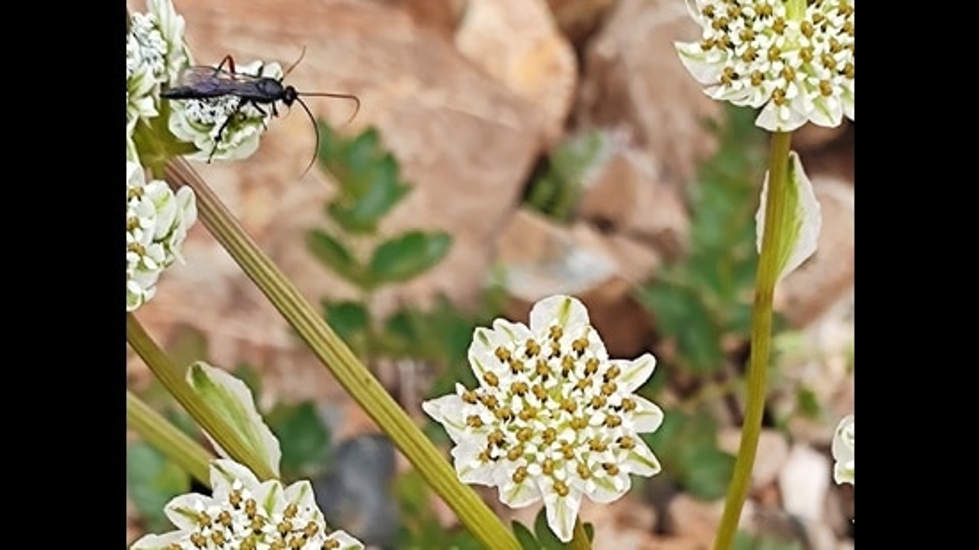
The estimated width of the flower umbel seen at 550,413 is 16 mm.
The longest side of the ichneumon wasp is approximately 15 mm.
The green stem seen at 193,399 is at a depth of 212 mm.
